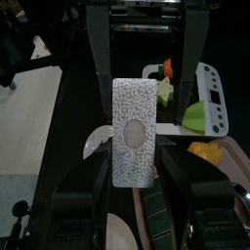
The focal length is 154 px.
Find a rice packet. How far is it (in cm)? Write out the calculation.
Location: (133, 132)
Opposite edges: (113, 132), (154, 132)
Size in the image = 154 - 113 = 41 px
True size ≈ 3.2 cm
Distance = focal length × true size / size in the image = 154 × 3.2 / 41 = 12.0 cm
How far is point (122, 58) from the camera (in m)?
0.487
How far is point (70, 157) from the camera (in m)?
0.374
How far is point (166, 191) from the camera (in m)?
0.113
